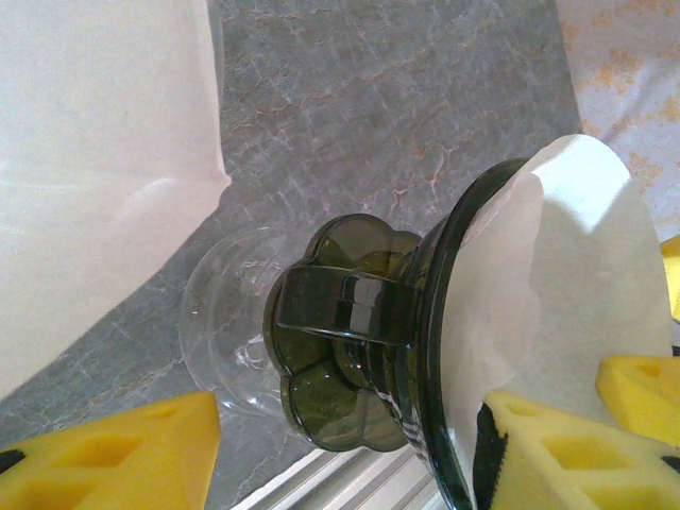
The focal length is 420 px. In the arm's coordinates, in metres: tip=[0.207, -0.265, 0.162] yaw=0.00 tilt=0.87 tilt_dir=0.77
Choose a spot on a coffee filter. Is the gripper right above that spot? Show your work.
Coffee filter: at (574, 255)
Going straight down, the gripper lands at: (149, 352)
Gap right in the image ≈ 0.059 m
Gap up in the image ≈ 0.036 m
Image right, in the arm's axes = (cos(yaw), sin(yaw)) = (cos(0.00), sin(0.00)) = (1.000, 0.000)
Image up, in the arm's axes = (-sin(yaw), cos(yaw)) = (0.000, 1.000)
Move = gap right × image right + gap up × image up = 0.059 × (1.000, 0.000) + 0.036 × (0.000, 1.000) = (0.059, 0.036) m
New position = tip + move = (0.207, -0.265) + (0.059, 0.036) = (0.266, -0.229) m
Distance to move = √(0.059² + 0.036²) = 0.069 m
Lined up (within 0.02 m)? 0.069 ≥ 0.02, so no
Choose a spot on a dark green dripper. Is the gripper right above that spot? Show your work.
Dark green dripper: at (351, 361)
Going straight down, the gripper lands at: (149, 352)
Gap right in the image ≈ 0.044 m
Gap up in the image ≈ 0.002 m
Image right, in the arm's axes = (cos(yaw), sin(yaw)) = (cos(0.00), sin(0.00)) = (1.000, 0.000)
Image up, in the arm's axes = (-sin(yaw), cos(yaw)) = (0.000, 1.000)
Move = gap right × image right + gap up × image up = 0.044 × (1.000, 0.000) + 0.002 × (0.000, 1.000) = (0.044, 0.002) m
New position = tip + move = (0.207, -0.265) + (0.044, 0.002) = (0.251, -0.263) m
Distance to move = √(0.044² + 0.002²) = 0.044 m
Lined up (within 0.02 m)? 0.044 ≥ 0.02, so no
